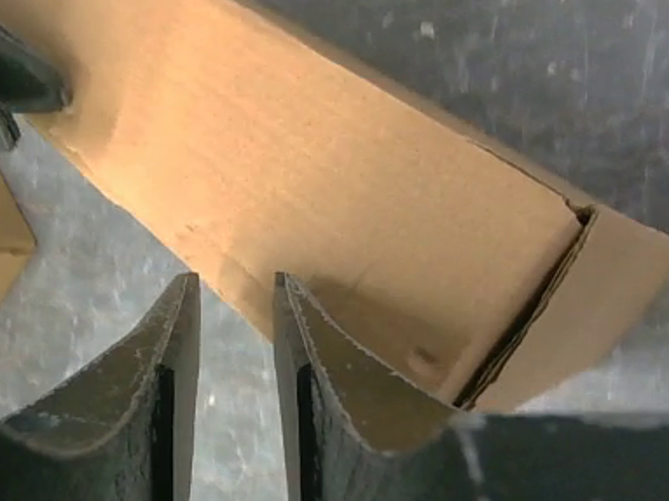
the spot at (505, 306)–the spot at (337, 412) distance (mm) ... 65
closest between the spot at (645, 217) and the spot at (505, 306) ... spot at (505, 306)
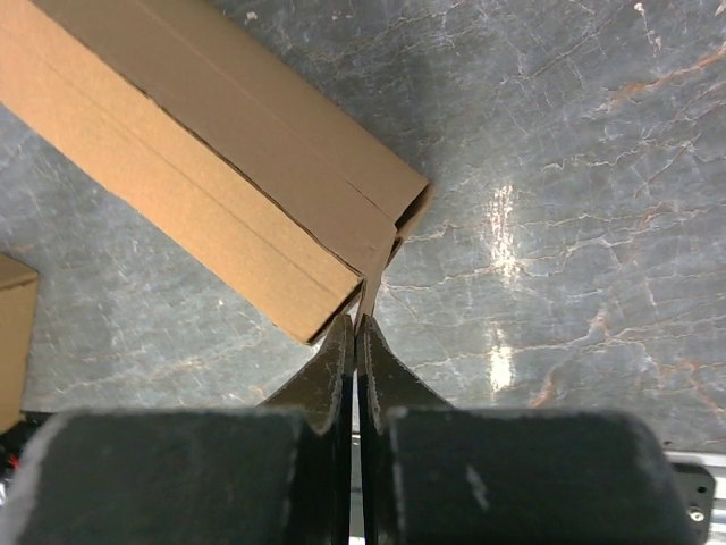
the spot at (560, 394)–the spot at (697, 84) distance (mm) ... 241
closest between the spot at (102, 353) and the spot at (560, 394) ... spot at (560, 394)
